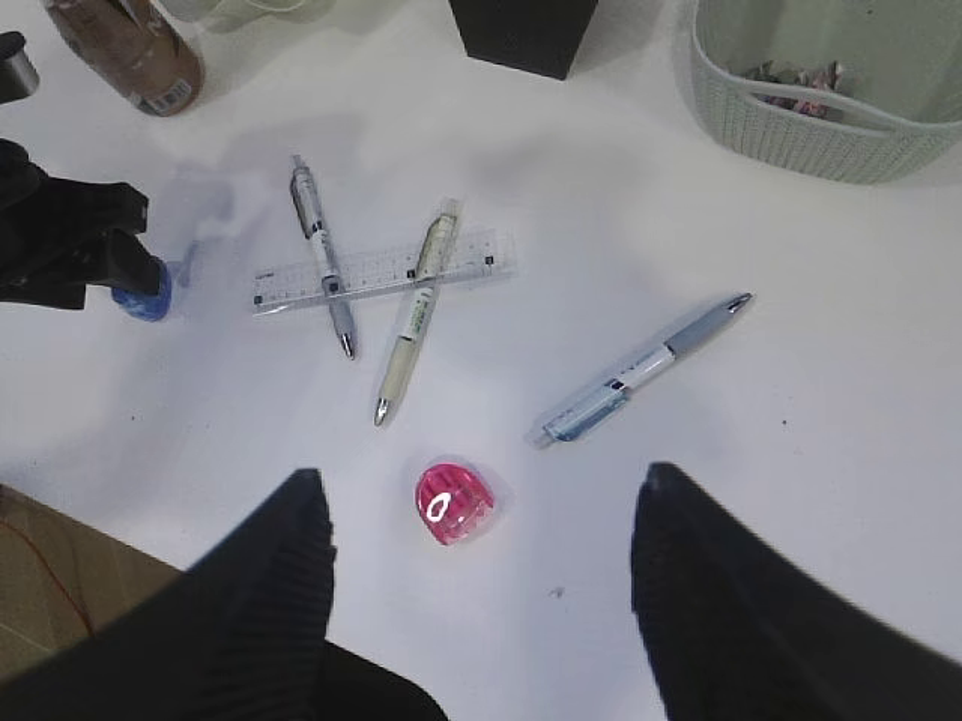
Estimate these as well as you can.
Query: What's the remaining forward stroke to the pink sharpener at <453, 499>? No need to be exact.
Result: Still 23 centimeters.
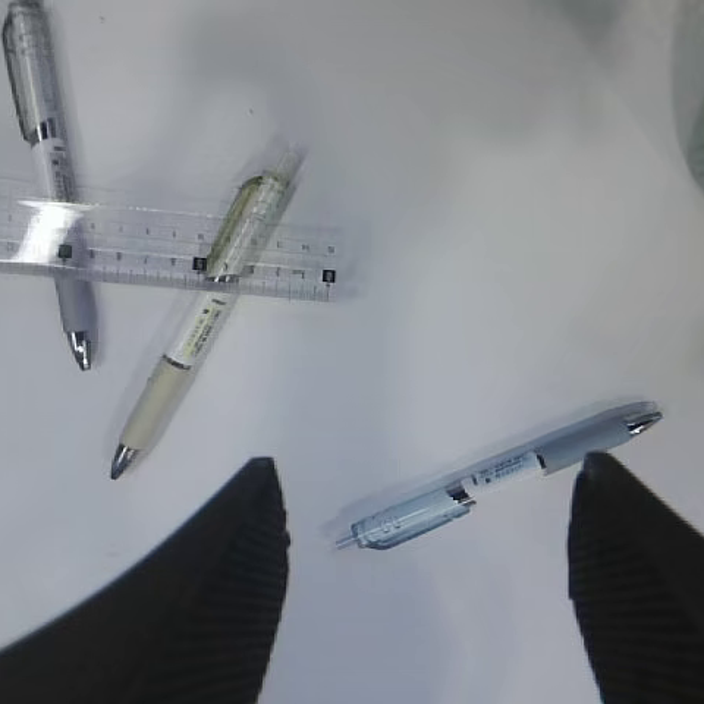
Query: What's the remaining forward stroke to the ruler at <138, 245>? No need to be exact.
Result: Still 17 centimeters.
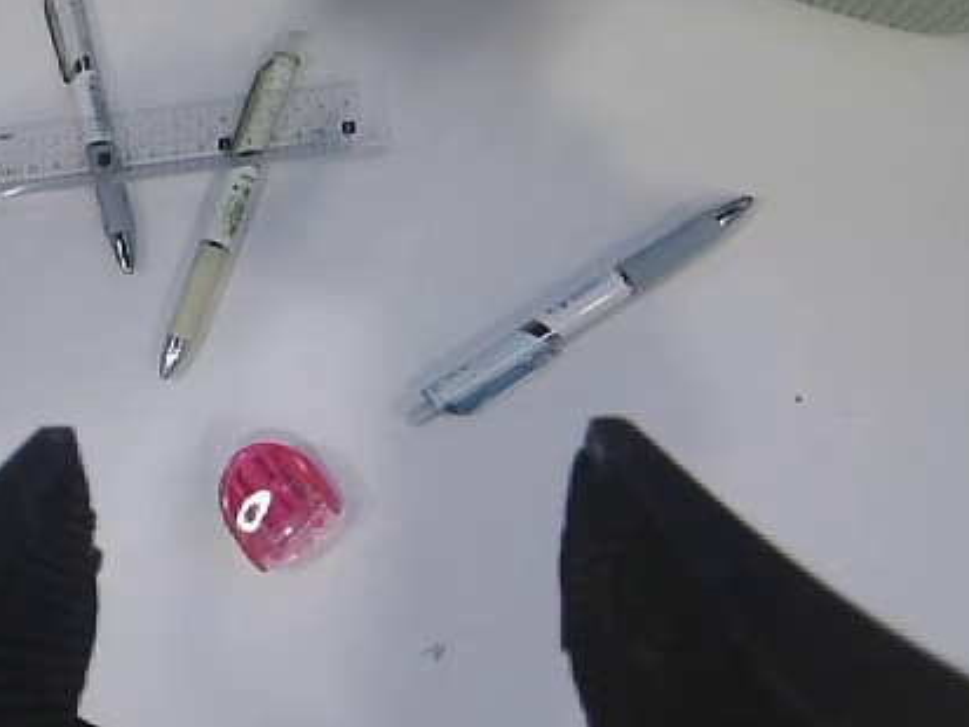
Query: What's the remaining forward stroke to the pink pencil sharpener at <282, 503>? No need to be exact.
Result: Still 23 centimeters.
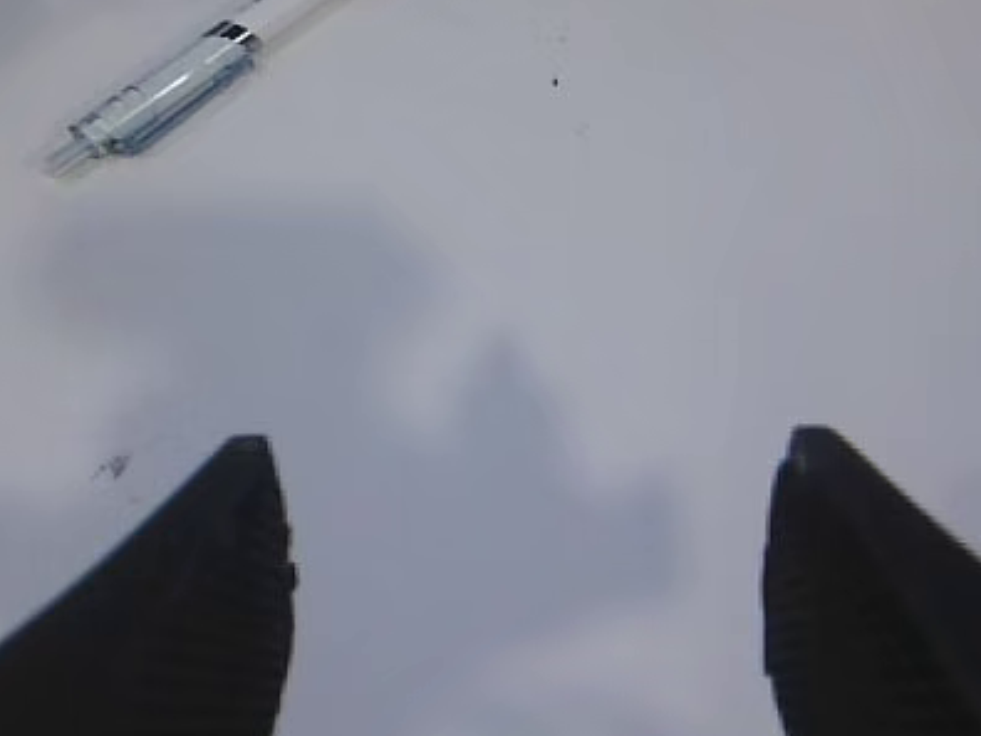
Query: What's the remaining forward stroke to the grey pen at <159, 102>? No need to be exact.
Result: Still 20 centimeters.
